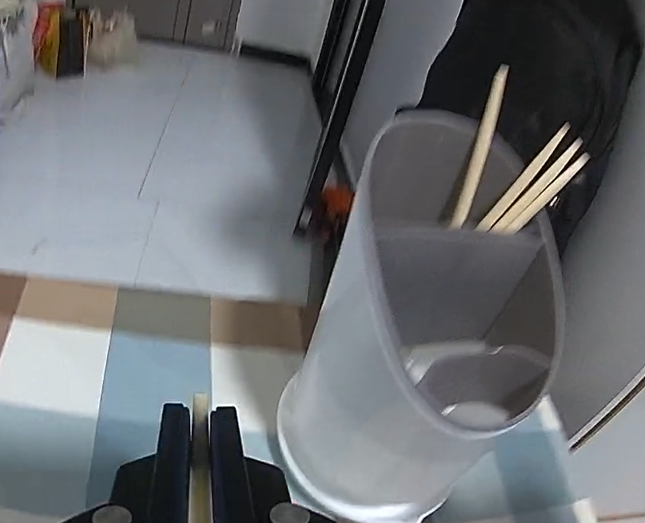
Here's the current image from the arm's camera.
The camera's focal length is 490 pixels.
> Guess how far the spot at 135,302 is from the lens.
That's 0.321 m.
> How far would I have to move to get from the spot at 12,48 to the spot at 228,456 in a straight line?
I'd say 1.458 m.
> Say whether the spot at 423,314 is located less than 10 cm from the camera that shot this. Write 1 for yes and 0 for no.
0
